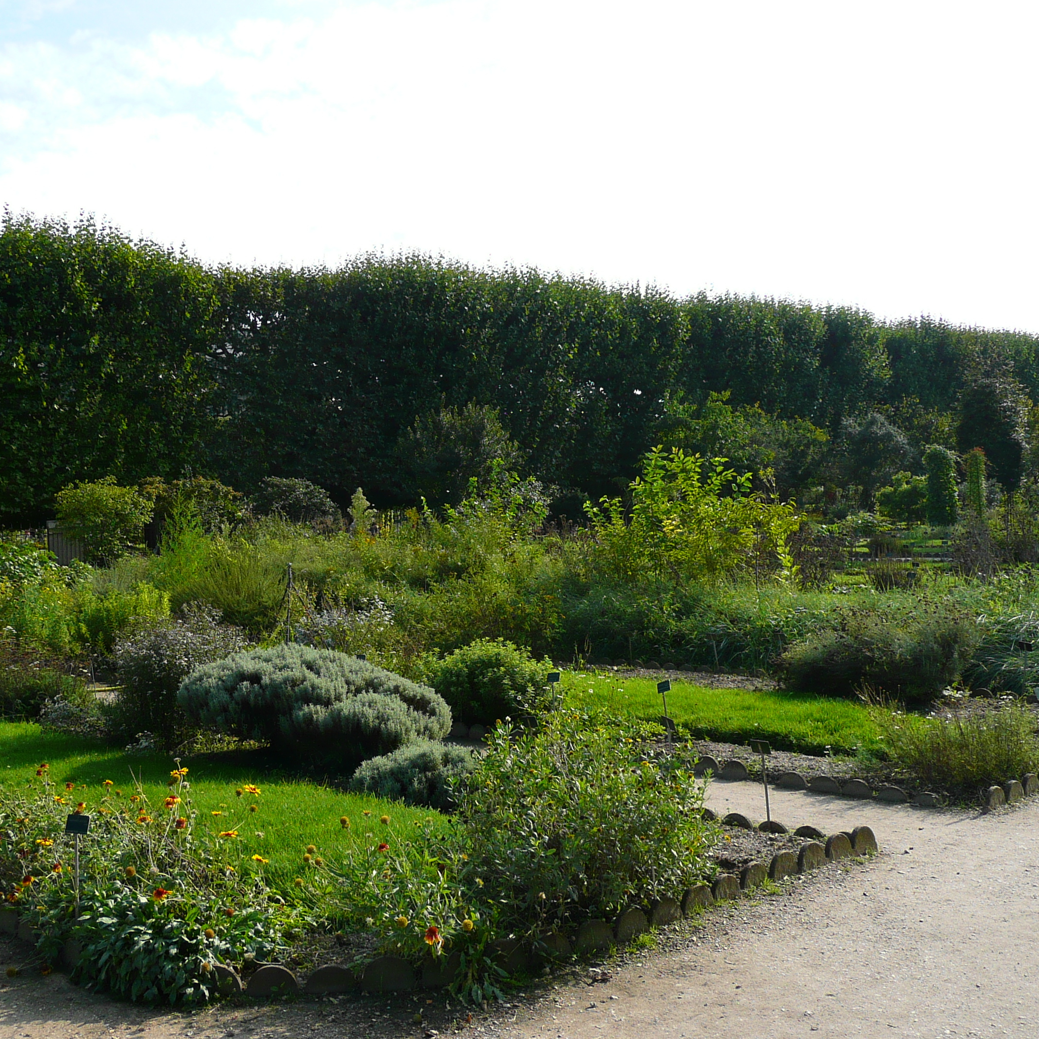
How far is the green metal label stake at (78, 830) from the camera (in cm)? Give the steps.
Opposite edges: (88, 815), (76, 917)
Physical size ≈ 37.6 cm
Size in the image = √((88 - 76)² + (917 - 815)²) = 103 px
Focal length ≈ 980 px
Depth = focal length × physical size / size in the image = 980 × 37.6 / 103 = 357.7 cm
